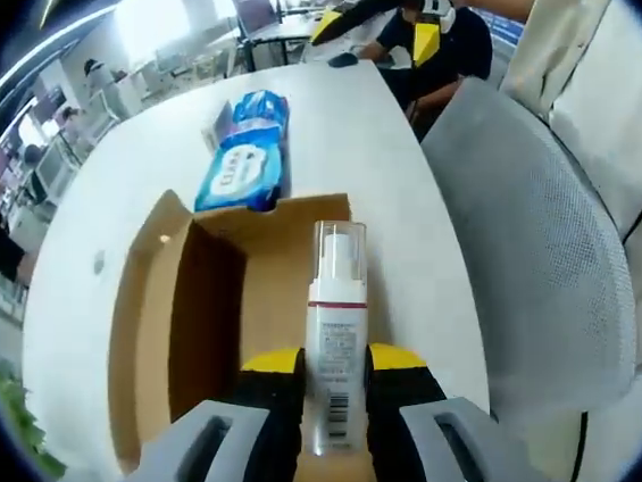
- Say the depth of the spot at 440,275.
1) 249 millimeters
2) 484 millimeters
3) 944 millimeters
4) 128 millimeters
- 1
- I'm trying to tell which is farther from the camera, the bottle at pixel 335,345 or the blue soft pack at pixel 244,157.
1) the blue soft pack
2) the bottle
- 1
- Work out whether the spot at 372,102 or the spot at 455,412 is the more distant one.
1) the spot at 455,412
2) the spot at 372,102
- 2
